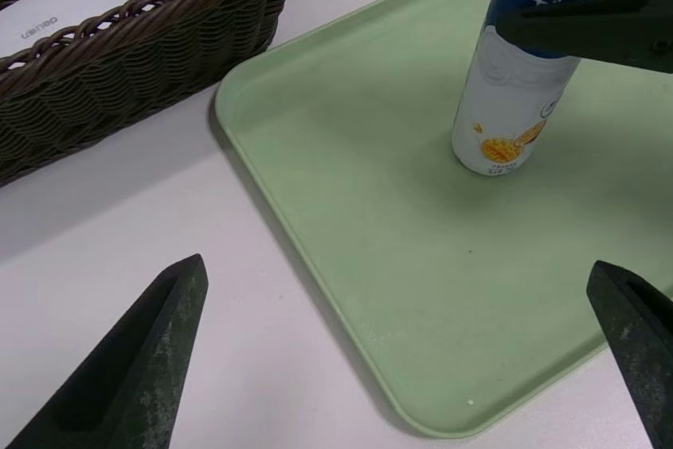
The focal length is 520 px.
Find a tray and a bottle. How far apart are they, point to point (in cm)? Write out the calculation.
Tray: pixel (404, 240), depth: about 30.8 cm
Bottle: pixel (504, 120), depth: about 26.0 cm
Gap across the image: about 7.3 cm
Depth gap = 30.8 - 26.0 = 4.8 cm
Straight-line distance = sqrt(gap across the image^2 + depth gap^2) = sqrt(7.3^2 + 4.8^2) = 8.7 cm
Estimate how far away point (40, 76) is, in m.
0.23
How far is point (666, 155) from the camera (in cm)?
32.7
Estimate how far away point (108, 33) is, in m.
0.24
